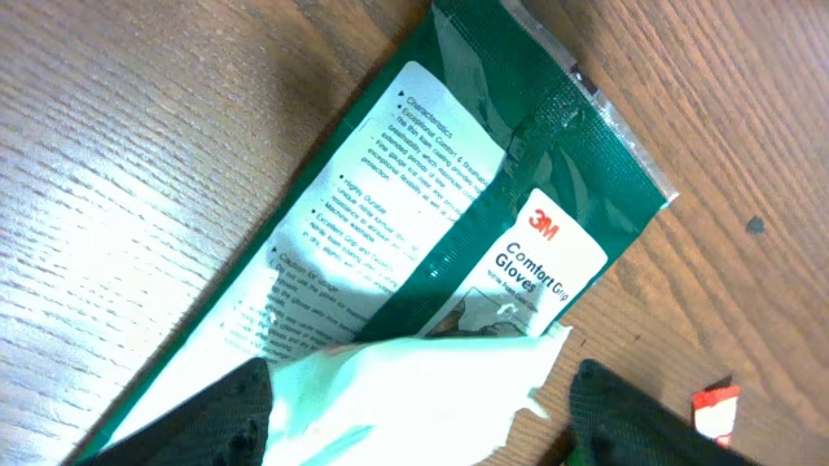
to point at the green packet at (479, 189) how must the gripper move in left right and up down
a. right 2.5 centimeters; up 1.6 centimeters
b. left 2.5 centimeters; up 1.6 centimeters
a
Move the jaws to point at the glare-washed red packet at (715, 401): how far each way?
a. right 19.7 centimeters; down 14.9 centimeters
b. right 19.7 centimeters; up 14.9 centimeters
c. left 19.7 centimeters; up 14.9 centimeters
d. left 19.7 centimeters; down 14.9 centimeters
a
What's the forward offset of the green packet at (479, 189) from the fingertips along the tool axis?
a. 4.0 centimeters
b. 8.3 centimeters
b
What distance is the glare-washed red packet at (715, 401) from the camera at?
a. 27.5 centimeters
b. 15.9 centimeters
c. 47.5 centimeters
a
